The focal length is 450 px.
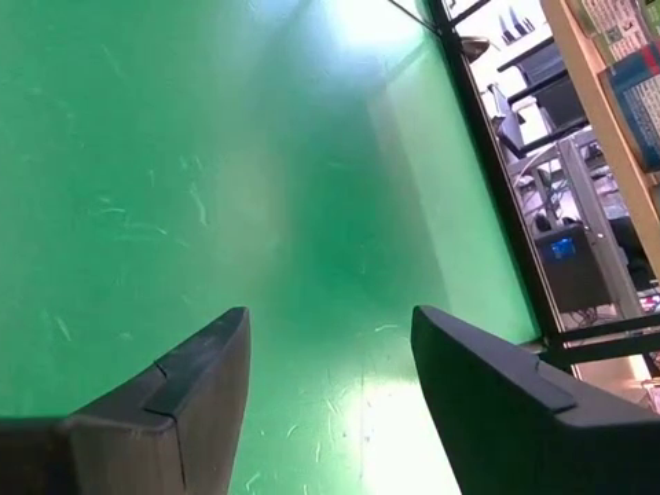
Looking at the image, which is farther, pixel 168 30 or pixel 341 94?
pixel 341 94

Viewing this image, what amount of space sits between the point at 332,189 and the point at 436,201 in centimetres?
14.9

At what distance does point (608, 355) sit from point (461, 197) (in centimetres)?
20.4

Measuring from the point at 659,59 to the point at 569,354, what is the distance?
29.9cm

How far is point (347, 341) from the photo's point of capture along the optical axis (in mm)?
258

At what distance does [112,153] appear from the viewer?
186 mm

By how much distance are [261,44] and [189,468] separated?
289 mm

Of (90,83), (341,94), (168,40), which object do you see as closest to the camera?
(90,83)

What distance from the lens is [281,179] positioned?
264 mm

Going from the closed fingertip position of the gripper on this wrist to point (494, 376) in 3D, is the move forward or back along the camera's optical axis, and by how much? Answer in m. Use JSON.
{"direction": "back", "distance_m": 0.037}

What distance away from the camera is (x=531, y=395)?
65mm

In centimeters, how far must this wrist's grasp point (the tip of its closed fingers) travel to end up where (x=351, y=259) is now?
17.9

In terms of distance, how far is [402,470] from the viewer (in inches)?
10.09

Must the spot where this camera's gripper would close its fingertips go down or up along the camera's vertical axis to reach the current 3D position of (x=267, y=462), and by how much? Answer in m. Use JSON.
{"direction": "down", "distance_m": 0.076}

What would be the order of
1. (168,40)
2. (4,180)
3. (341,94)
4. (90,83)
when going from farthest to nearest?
(341,94), (168,40), (90,83), (4,180)

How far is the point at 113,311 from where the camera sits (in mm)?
165

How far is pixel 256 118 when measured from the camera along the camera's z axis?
0.265 meters

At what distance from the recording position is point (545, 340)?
0.494 meters

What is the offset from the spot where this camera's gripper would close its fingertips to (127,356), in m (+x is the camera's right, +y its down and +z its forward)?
(-0.079, 0.023, 0.053)

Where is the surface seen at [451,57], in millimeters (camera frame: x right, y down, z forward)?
(153, -242, 577)

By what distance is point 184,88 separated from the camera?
230mm

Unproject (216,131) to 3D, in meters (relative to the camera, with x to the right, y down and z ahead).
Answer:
(-0.062, -0.063, 0.237)

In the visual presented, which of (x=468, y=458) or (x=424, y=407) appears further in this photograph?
(x=424, y=407)

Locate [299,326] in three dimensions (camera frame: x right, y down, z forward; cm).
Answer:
(-1.7, 4.2, 23.5)

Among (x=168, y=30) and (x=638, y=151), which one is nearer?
(x=168, y=30)

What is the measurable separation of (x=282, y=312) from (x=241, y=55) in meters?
0.164

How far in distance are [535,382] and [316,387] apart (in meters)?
0.173
